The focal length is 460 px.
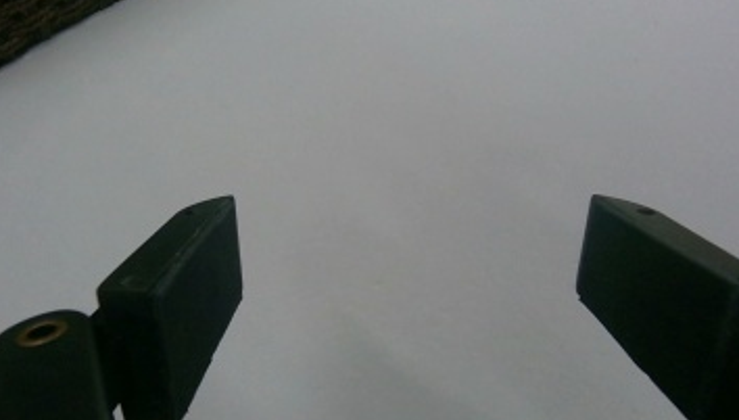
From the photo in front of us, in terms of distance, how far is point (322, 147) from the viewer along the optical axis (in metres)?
0.239

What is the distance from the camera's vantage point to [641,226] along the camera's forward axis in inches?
3.20

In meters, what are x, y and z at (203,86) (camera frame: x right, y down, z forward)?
(-0.099, -0.074, 0.269)

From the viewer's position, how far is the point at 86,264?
0.212m

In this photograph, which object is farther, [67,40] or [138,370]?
[67,40]

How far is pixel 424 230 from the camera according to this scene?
21.0 centimetres

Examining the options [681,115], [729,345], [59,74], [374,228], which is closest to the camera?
[729,345]

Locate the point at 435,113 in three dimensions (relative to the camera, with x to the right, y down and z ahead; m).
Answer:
(0.036, -0.052, 0.246)

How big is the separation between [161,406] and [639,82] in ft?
0.898

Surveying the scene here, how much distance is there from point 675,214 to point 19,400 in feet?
0.780

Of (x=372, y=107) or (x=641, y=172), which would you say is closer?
(x=641, y=172)

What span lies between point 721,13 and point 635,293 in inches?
11.35

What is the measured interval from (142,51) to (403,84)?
17.2 cm

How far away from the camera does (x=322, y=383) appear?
0.179 meters

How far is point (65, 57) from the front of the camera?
0.291 m

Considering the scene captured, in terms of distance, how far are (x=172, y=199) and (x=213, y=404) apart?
0.339 ft

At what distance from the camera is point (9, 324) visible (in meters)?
0.199

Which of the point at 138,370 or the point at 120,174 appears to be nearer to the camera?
the point at 138,370

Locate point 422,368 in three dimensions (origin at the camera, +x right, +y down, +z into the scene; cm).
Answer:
(2.1, 6.2, 17.9)

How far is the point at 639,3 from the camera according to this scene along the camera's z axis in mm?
285

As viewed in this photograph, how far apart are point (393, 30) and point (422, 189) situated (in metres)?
0.122

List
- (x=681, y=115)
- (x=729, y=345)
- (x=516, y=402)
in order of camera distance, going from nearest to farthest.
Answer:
(x=729, y=345)
(x=516, y=402)
(x=681, y=115)

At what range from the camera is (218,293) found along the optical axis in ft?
0.287
